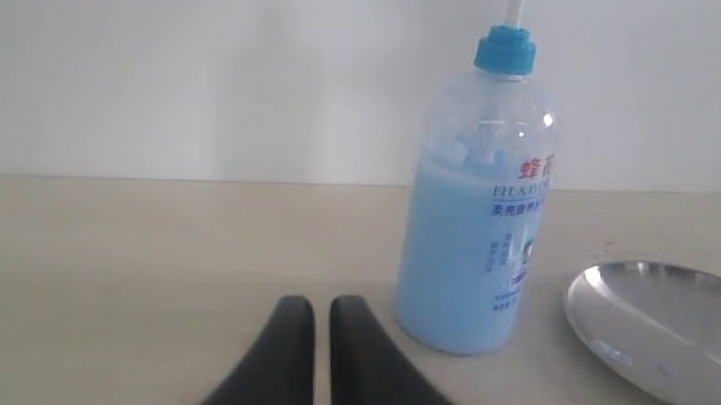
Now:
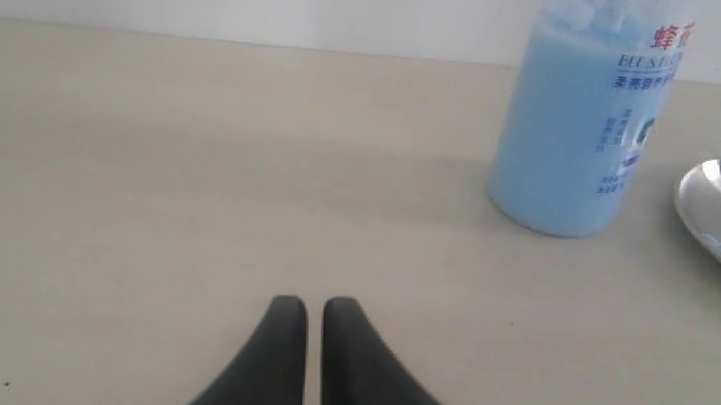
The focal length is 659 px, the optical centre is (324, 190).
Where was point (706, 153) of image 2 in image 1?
[589, 259]
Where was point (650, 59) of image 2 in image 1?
[520, 188]
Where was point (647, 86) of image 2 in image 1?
[521, 212]
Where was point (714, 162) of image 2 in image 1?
[595, 269]
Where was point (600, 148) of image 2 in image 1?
[489, 269]
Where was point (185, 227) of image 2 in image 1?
[90, 381]
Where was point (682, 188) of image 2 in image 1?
[570, 297]
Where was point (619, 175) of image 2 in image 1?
[510, 291]
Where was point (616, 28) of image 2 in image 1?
[489, 161]
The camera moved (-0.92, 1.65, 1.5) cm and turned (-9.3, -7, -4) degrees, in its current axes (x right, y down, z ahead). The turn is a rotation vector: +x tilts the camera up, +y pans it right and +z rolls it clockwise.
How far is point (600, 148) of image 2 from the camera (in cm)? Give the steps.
Same point in image 1: (489, 269)
Lens distortion: small
With the camera's turn undone = (489, 269) rotated by (9.3, 7, 4) degrees = (574, 177)
Disparity in y = 177 - 148 = 29 px
Pixels from centre = 177 - 190 = -13 px
Depth = (focal length * move down - pixels from centre * move ahead) / disparity = (659 * 1.65 - (-13) * 1.5) / 29 = (1087.35 - (-19.5)) / 29 = 1106.85 / 29 = 38.2 cm
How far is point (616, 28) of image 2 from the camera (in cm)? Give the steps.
Same point in image 1: (489, 161)
Lens distortion: small
With the camera's turn undone = (489, 161) rotated by (9.3, 7, 4) degrees = (588, 64)
Disparity in y = 64 - 28 = 36 px
Pixels from centre = 64 - 190 = -126 px
Depth = (focal length * move down - pixels from centre * move ahead) / disparity = (659 * 1.65 - (-126) * 1.5) / 36 = (1087.35 - (-189)) / 36 = 1276.35 / 36 = 35.5 cm
